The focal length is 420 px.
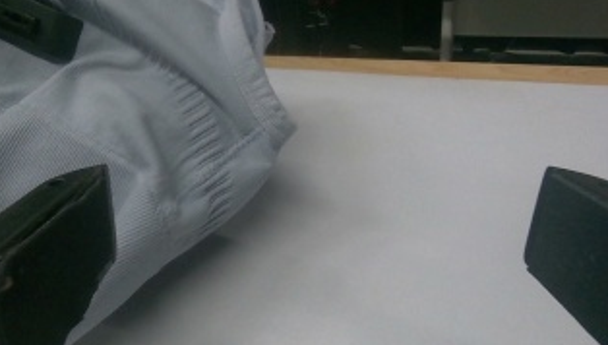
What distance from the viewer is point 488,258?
0.771 feet

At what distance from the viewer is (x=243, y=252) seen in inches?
10.19

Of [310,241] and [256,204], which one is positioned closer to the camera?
[310,241]

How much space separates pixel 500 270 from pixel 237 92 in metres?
0.168

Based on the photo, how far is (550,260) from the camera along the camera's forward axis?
86 millimetres

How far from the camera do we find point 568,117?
34.5cm

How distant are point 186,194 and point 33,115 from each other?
0.082 metres

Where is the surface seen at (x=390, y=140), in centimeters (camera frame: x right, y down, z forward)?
(6.9, -2.6, 34.7)

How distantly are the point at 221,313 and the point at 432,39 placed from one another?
186.3 centimetres

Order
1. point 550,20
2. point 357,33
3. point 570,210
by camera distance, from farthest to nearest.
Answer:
point 357,33 → point 550,20 → point 570,210

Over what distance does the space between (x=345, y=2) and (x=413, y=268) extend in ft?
6.097

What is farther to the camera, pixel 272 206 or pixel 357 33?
pixel 357 33

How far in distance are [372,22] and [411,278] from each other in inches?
72.43

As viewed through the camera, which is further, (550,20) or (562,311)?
(550,20)

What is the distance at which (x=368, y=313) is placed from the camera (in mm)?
215

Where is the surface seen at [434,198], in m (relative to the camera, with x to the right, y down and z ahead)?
(0.085, 0.017, 0.281)

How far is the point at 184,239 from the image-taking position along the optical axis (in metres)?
0.205

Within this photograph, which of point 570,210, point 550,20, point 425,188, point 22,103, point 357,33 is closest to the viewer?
point 570,210

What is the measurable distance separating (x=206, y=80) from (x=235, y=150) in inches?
1.65

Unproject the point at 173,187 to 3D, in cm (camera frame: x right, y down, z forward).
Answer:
(-6.4, 0.7, 20.2)

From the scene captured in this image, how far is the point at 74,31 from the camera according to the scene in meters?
0.213

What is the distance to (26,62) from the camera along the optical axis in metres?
0.210

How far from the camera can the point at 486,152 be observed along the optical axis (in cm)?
31.8
